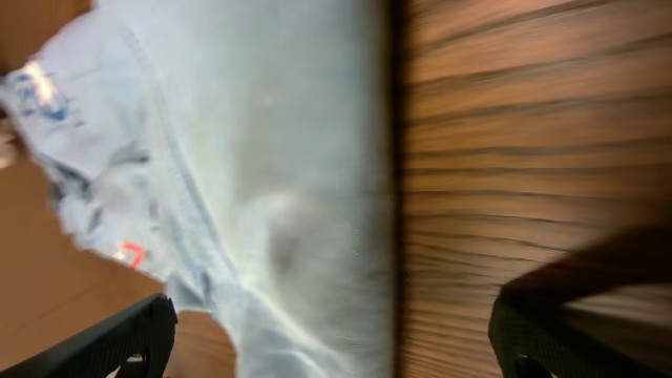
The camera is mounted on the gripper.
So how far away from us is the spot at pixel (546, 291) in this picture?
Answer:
I'd say 3.4 inches.
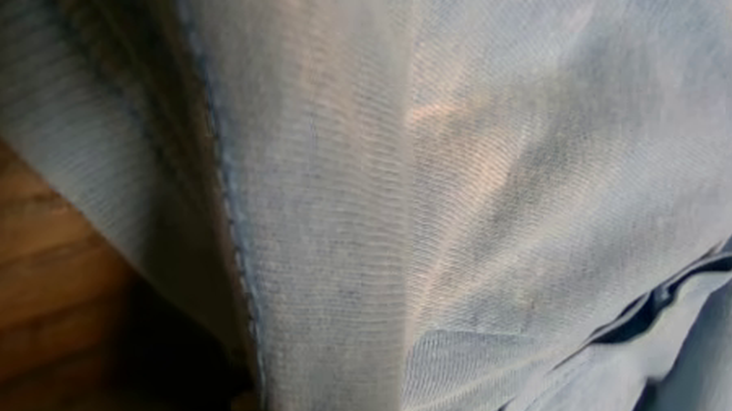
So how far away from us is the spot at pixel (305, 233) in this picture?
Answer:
I'd say 2.7 inches.
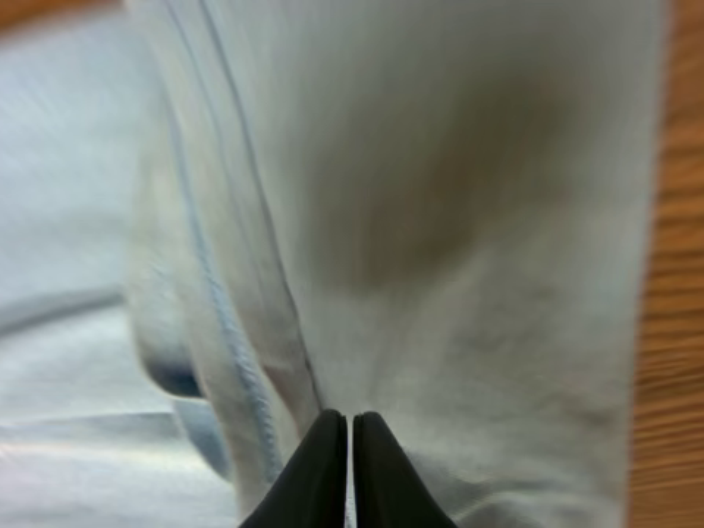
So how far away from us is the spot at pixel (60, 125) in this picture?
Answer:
I'd say 5.4 inches.
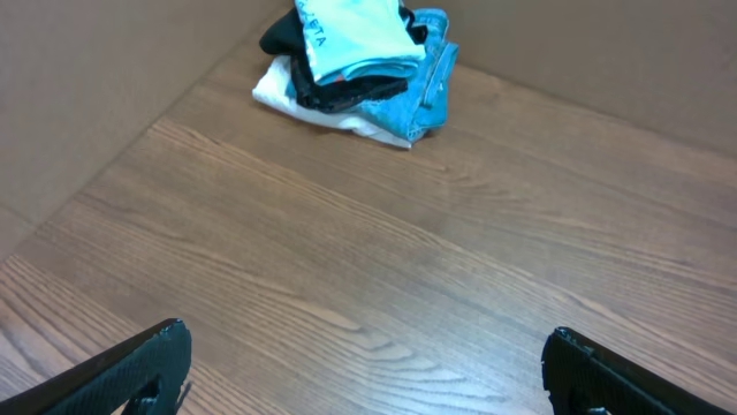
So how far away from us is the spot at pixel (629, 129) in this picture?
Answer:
I'd say 25.9 inches.
